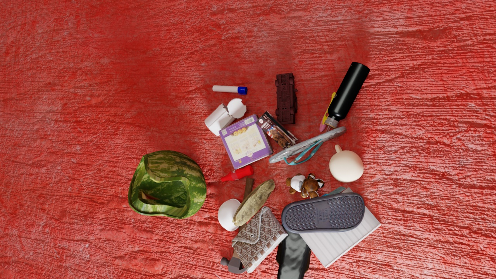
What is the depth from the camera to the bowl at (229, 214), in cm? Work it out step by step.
Edges: (229, 199), (229, 231)
Actual size parallel to the image plane ≈ 10.9 cm
Apparent size = 231 - 199 = 32 px
Focal length ≈ 360 px
Depth = focal length * actual size / apparent size = 360 * 10.9 / 32 = 122.6 cm
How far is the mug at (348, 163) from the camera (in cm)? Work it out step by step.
Edges: (338, 144), (338, 180)
Actual size parallel to the image plane ≈ 10.9 cm
Apparent size = 180 - 144 = 36 px
Depth = focal length * actual size / apparent size = 360 * 10.9 / 36 = 109.0 cm
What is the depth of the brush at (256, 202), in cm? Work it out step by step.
Edges: (233, 223), (274, 182)
Actual size parallel to the image plane ≈ 19.1 cm
Apparent size = sqrt((274 - 233)^2 + (223 - 182)^2) = 58 px
Depth = focal length * actual size / apparent size = 360 * 19.1 / 58 = 118.6 cm
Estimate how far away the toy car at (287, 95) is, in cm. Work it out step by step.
Edges: (285, 73), (286, 124)
Actual size parallel to the image plane ≈ 17.0 cm
Apparent size = sqrt((286 - 285)^2 + (124 - 73)^2) = 51 px
Depth = focal length * actual size / apparent size = 360 * 17.0 / 51 = 120.0 cm
